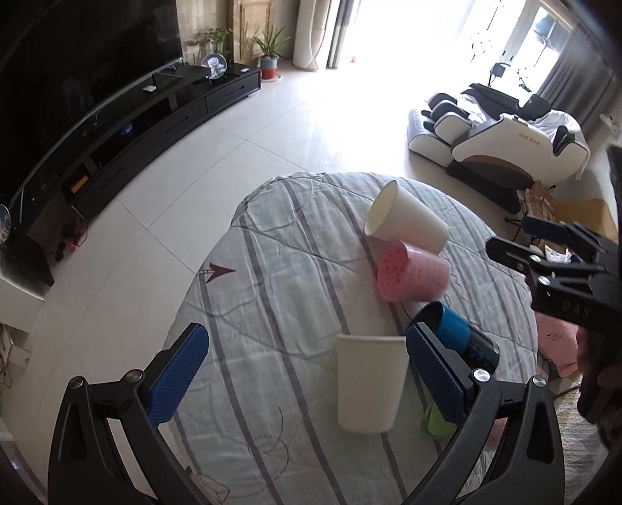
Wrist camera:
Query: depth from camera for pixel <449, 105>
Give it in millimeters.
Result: The camera's distance to pixel <449, 105> comes out to 1174 mm.
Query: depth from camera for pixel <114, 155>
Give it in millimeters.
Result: The camera's distance to pixel <114, 155> comes out to 874 mm.
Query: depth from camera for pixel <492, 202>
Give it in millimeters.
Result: The camera's distance to pixel <492, 202> comes out to 1431 mm.
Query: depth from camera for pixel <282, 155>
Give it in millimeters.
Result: The camera's distance to pixel <282, 155> comes out to 1292 mm.
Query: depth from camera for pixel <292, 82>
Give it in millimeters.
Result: The camera's distance to pixel <292, 82> comes out to 1708 mm.
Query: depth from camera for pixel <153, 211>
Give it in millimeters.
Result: The camera's distance to pixel <153, 211> comes out to 1037 mm.
